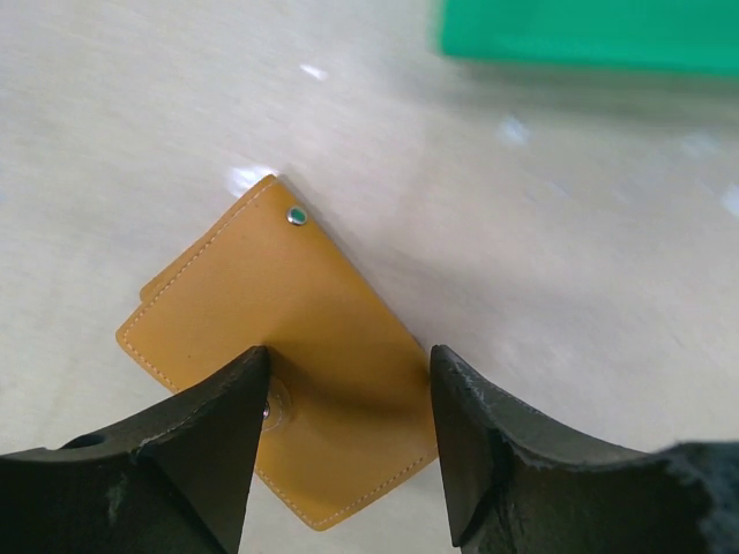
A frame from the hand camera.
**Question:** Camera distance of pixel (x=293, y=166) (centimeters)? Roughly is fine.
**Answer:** 14 centimeters

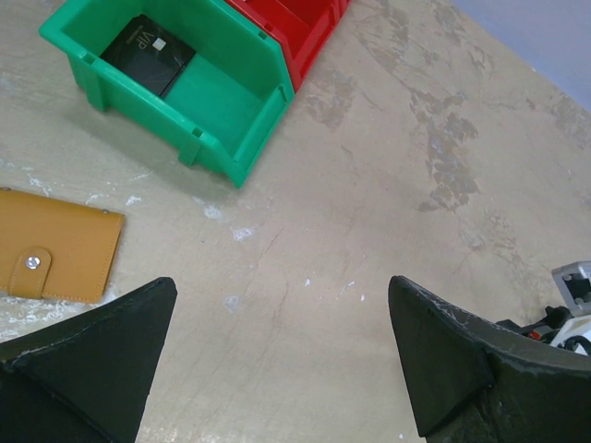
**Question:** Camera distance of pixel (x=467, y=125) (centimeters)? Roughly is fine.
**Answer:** 52 centimeters

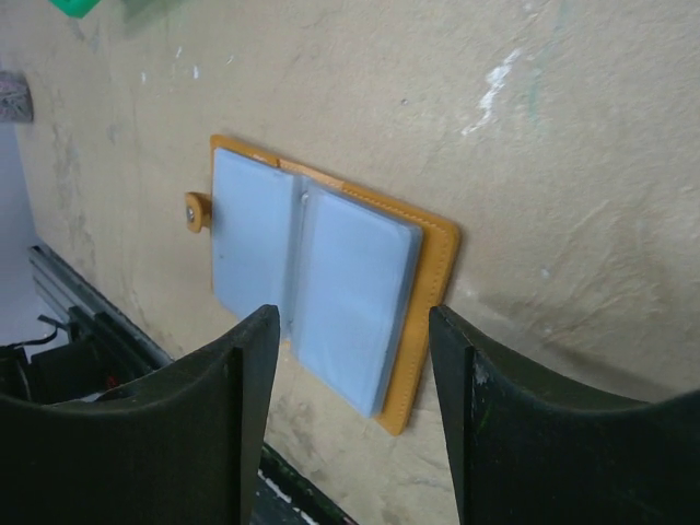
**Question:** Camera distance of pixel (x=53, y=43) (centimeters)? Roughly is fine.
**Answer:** 40 centimeters

